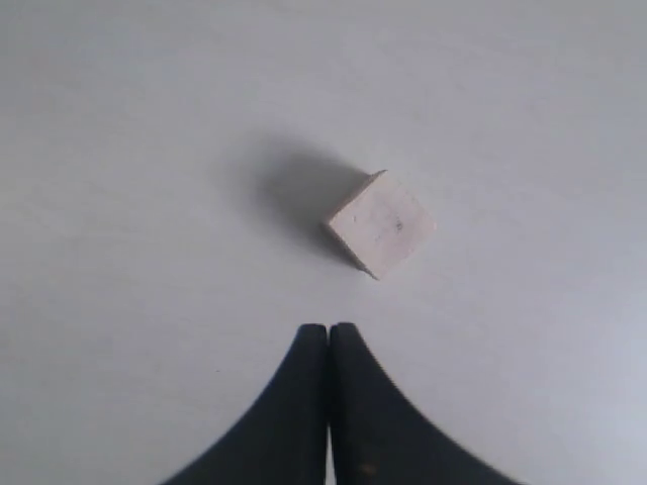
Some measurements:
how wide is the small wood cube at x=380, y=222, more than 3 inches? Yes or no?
no
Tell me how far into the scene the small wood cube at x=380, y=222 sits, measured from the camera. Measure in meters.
0.242 meters
